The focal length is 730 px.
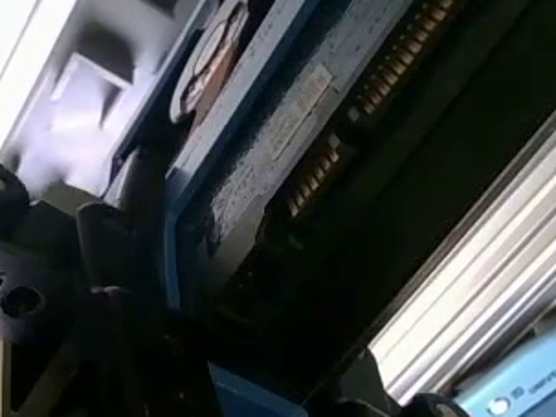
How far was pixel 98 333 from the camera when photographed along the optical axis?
9.2cm

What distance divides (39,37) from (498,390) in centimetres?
41.7

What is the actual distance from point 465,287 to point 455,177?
48.1 centimetres

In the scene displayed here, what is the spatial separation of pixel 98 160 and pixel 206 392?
1.294ft

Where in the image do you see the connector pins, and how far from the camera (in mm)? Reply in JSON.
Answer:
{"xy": [419, 26], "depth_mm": 101}

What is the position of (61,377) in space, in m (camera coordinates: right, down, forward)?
(-0.029, 0.023, 0.095)

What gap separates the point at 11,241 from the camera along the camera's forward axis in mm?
105

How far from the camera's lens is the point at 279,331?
110 millimetres

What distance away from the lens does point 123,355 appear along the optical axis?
8.6 cm

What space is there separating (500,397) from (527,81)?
20.57 inches

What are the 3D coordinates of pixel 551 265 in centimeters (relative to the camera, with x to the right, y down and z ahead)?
(19.9, 4.3, 56.5)

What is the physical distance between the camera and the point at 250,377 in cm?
11.1

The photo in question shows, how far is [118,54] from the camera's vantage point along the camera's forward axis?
1.410 ft

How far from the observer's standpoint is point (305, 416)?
11.1cm

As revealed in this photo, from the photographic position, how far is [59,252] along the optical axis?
111 millimetres

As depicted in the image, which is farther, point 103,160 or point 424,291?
point 424,291

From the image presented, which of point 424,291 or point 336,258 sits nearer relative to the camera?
point 336,258

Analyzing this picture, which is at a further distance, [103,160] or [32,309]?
[103,160]
